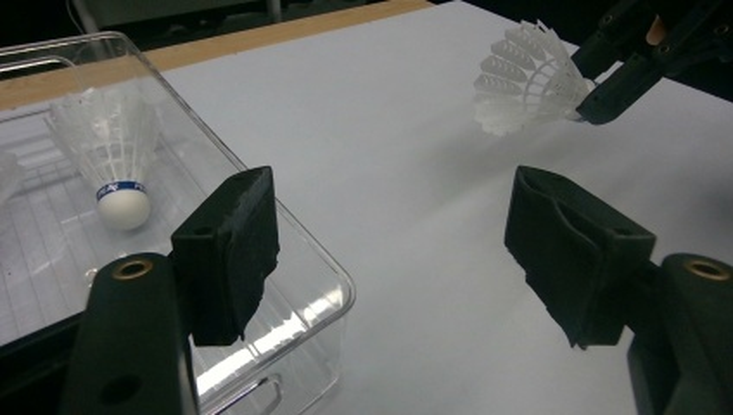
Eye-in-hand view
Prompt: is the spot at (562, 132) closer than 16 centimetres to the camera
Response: no

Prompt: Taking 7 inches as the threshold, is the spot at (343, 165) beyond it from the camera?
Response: yes

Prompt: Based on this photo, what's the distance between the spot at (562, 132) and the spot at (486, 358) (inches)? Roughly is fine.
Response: 10 inches

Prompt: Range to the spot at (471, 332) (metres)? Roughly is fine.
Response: 0.20 metres

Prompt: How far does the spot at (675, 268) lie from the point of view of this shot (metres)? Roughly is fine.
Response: 0.06 metres

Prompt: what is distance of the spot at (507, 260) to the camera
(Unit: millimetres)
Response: 242 millimetres

